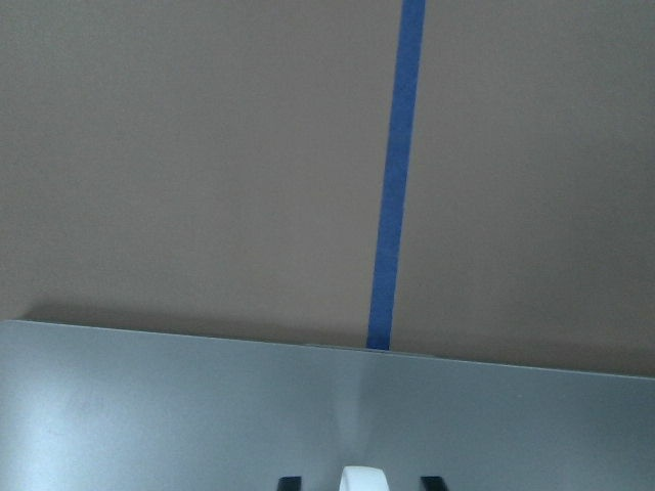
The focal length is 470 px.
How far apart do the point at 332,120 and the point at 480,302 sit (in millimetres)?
101

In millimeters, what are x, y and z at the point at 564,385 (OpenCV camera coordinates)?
(97, 57, 195)

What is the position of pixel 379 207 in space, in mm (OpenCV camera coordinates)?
(22, -17, 204)

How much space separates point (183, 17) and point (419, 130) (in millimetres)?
111

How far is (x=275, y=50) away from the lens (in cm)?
20.3

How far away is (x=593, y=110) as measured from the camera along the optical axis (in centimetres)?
20.6

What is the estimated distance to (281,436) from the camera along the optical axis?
19.2 centimetres

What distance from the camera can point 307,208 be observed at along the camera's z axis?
0.203 meters

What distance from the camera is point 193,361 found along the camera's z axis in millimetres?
192

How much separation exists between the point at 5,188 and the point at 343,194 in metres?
0.143

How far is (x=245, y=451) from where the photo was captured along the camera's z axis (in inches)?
7.52

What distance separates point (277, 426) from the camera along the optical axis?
0.192 m

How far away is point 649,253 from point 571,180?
0.153 ft

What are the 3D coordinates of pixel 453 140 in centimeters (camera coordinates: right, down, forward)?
(5.4, -4.6, 20.4)

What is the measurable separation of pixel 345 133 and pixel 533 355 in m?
0.125

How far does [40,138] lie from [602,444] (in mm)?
267

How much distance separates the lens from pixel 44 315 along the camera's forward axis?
0.657 feet

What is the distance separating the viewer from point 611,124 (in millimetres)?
206
